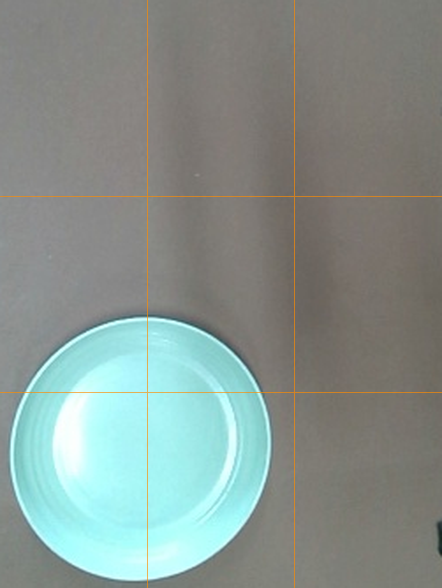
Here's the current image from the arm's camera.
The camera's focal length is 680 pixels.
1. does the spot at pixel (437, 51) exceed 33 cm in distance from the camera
yes
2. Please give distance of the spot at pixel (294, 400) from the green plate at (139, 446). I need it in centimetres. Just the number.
13.3
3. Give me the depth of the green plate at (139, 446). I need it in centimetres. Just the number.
54.1
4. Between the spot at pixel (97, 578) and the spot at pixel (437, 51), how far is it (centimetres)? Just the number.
52.4
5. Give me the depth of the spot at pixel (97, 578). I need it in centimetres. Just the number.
54.1
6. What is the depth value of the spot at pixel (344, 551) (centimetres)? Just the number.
58.4
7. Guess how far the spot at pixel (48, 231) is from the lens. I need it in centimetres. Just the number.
52.6
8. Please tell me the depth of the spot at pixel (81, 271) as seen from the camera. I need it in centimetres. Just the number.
53.2
